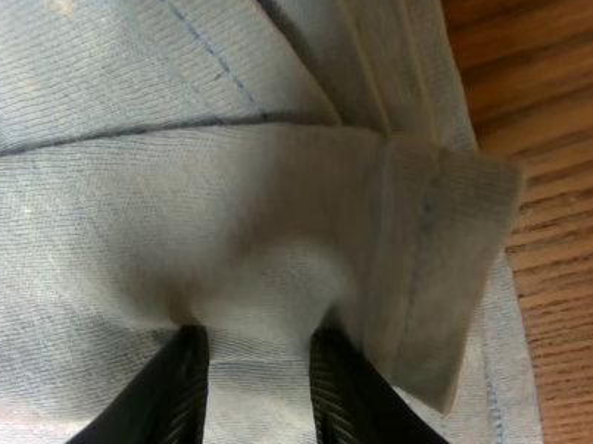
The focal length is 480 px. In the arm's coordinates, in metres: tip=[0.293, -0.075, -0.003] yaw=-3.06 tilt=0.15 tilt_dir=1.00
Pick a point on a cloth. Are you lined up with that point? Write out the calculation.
Cloth: pixel (133, 140)
Where the gripper would land: (256, 352)
Gap right in the image ≈ -0.019 m
Gap up in the image ≈ 0.046 m
Image right, in the arm's axes = (cos(yaw), sin(yaw)) = (cos(-3.06), sin(-3.06)) = (-0.997, -0.082)
Image up, in the arm's axes = (-sin(yaw), cos(yaw)) = (0.082, -0.997)
Move = gap right × image right + gap up × image up = -0.019 × (-0.997, -0.082) + 0.046 × (0.082, -0.997) = (0.023, -0.044) m
New position = tip + move = (0.293, -0.075) + (0.023, -0.044) = (0.316, -0.119) m
Distance to move = √(0.023² + (-0.044)²) = 0.050 m
Lined up (within 0.02 m)? 0.050 ≥ 0.02, so no
